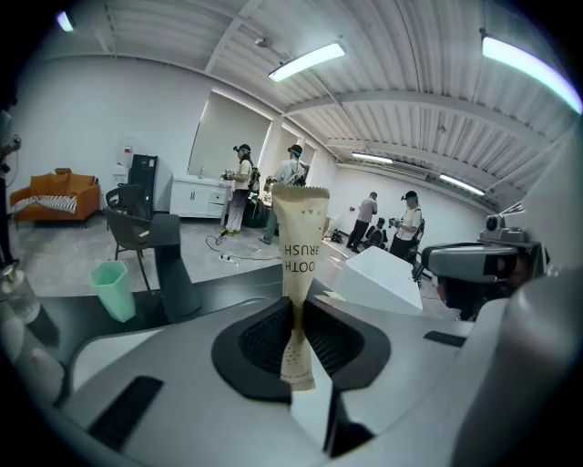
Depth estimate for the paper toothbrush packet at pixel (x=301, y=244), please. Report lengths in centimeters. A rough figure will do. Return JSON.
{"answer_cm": 9}
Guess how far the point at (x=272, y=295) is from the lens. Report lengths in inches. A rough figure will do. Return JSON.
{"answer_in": 14}
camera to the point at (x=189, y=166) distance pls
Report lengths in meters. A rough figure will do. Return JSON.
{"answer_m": 2.05}
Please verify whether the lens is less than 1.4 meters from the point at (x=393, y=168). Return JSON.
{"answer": false}
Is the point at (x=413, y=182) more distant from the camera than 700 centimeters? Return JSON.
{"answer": false}
